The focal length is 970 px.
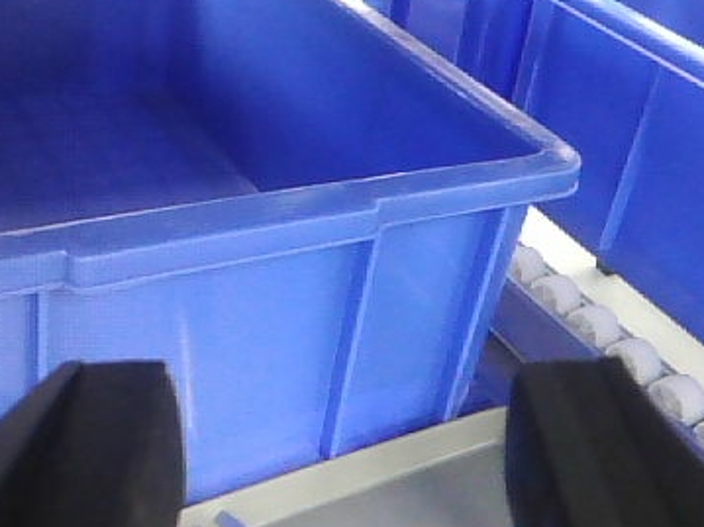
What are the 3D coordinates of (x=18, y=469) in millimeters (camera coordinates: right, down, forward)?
(-31, 19, 92)

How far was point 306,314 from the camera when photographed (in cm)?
40.7

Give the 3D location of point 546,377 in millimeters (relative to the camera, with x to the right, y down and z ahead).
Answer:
(22, 13, 109)

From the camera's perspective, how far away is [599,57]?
2.061 ft

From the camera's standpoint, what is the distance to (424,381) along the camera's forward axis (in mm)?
480

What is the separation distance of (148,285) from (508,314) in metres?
0.286

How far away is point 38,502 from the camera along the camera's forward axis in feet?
0.301

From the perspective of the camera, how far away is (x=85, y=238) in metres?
0.326

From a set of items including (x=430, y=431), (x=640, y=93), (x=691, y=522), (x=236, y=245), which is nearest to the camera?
(x=691, y=522)

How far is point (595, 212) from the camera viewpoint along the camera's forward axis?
66.9 cm

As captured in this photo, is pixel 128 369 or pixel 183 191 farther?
pixel 183 191

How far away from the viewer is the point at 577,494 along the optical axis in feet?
0.299

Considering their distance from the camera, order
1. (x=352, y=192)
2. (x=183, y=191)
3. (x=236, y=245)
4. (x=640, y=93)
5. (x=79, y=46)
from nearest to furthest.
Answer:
1. (x=236, y=245)
2. (x=352, y=192)
3. (x=640, y=93)
4. (x=183, y=191)
5. (x=79, y=46)

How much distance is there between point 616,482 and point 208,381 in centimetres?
32.1

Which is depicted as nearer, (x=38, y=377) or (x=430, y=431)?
(x=38, y=377)

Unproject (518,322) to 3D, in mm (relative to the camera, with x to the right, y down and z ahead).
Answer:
(99, 35, 578)

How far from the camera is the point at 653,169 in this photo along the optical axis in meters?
0.614

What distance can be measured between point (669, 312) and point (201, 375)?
36.0 cm

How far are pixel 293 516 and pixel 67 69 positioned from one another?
0.461 m

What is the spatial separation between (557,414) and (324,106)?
0.504 m

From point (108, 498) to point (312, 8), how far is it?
52.4 centimetres

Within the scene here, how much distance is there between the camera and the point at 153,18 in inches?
30.55

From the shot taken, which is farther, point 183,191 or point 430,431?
point 183,191
